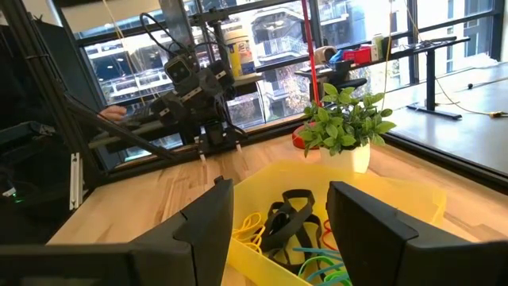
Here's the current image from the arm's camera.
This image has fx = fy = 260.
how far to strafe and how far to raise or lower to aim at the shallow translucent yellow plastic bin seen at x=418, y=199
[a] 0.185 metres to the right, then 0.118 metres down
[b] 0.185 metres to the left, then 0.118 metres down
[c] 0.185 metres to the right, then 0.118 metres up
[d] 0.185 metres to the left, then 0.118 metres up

[a]

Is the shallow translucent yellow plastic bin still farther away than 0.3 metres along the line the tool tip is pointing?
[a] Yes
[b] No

[b]

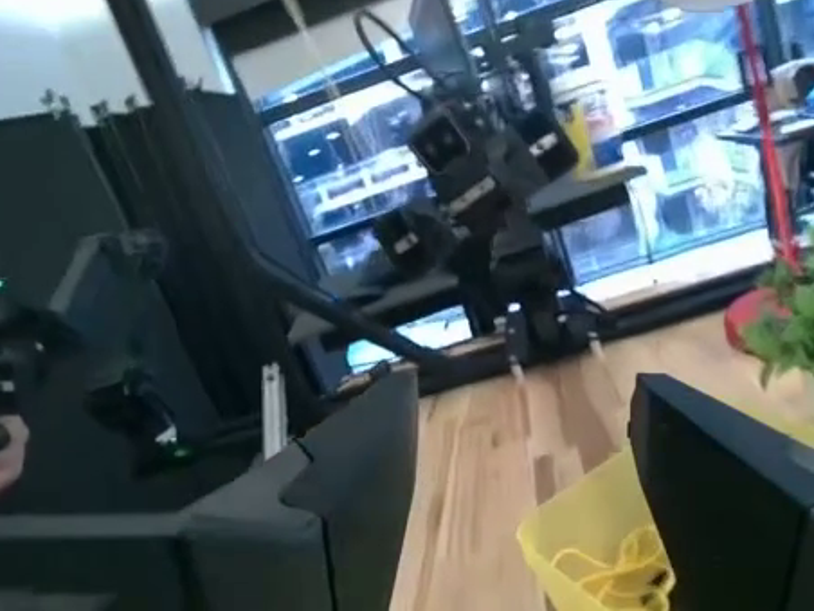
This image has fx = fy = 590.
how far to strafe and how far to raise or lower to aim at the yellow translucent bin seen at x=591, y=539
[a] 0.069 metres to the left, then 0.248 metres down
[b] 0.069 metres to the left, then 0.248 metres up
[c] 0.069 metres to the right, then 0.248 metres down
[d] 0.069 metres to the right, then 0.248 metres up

[c]

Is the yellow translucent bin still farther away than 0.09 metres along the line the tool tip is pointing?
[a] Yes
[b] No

[a]

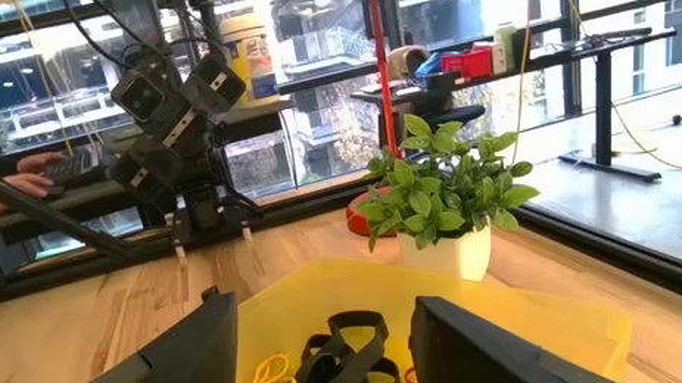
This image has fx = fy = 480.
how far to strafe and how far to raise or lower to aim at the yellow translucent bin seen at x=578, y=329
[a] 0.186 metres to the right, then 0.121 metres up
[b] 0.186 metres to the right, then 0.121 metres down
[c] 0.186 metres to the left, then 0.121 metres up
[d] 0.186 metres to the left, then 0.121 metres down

[b]

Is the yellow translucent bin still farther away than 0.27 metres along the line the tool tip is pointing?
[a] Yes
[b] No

[b]

